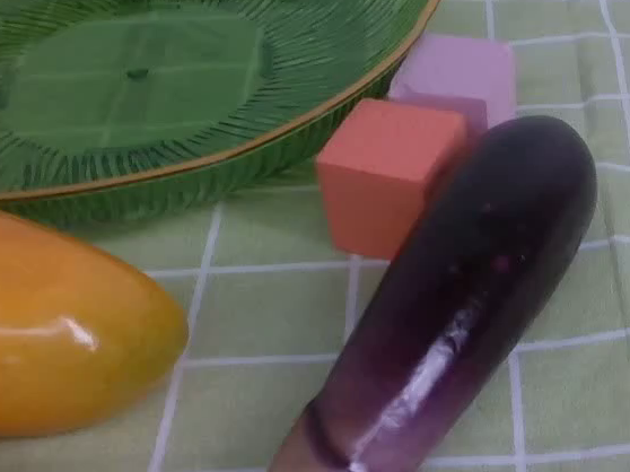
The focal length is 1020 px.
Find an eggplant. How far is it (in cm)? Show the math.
Position in the image: (448, 322)
Opposite edges: (351, 333), (471, 404)
Size in the image = √((471 - 351)² + (404 - 333)²) = 139 px
Physical size ≈ 3.5 cm
Depth = focal length · physical size / size in the image = 1020 · 3.5 / 139 = 25.7 cm
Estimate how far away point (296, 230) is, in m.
0.337
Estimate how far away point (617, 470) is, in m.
0.261
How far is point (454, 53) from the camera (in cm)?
34.7
